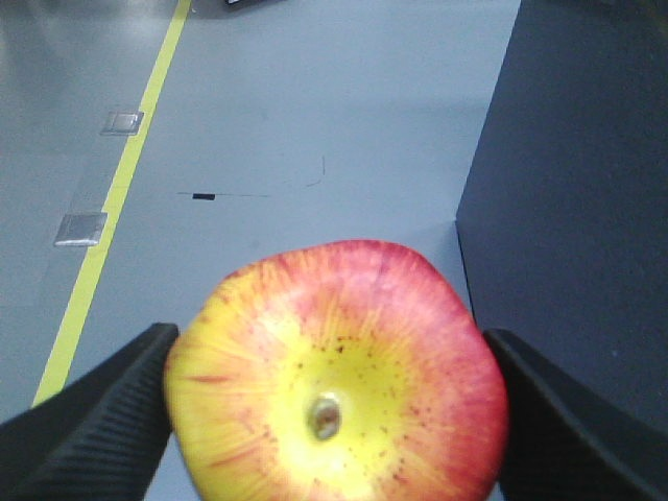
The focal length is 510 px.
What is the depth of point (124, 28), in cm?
206.3
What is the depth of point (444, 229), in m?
1.413
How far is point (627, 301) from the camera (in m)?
0.615
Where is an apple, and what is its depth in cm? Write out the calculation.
Pixel: (335, 375)
Edges: (165, 370), (499, 370)
Size in the image = 499 - 165 = 334 px
Physical size ≈ 7.2 cm
Depth = focal length × physical size / size in the image = 510 × 7.2 / 334 = 11.0 cm
